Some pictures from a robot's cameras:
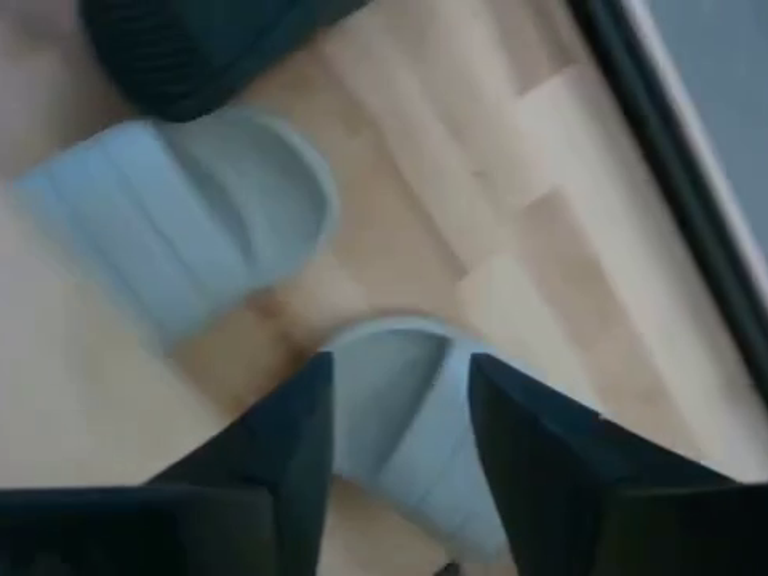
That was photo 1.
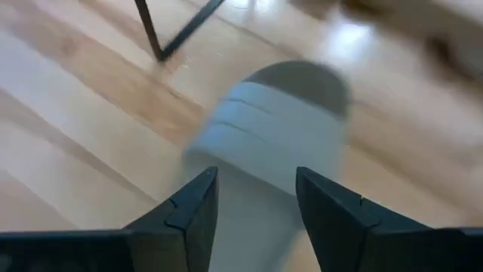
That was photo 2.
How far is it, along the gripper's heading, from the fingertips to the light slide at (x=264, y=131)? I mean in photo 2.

3.4 in.

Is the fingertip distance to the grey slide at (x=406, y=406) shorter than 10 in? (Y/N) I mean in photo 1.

Y.

